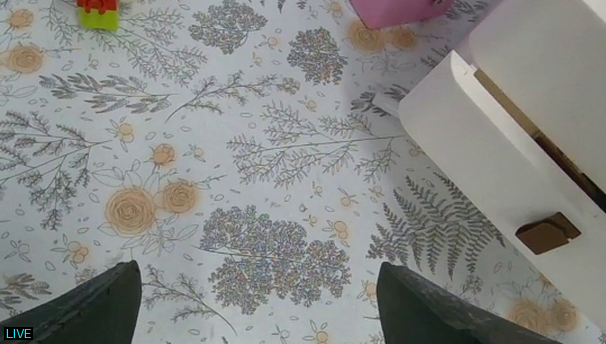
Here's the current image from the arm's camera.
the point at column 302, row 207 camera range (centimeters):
42
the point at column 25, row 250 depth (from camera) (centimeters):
35
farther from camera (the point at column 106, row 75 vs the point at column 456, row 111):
point at column 106, row 75
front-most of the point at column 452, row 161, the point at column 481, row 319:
point at column 481, row 319
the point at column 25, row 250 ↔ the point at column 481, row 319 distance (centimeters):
36
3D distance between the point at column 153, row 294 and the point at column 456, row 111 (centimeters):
26
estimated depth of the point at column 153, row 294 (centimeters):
37
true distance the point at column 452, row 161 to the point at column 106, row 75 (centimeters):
29
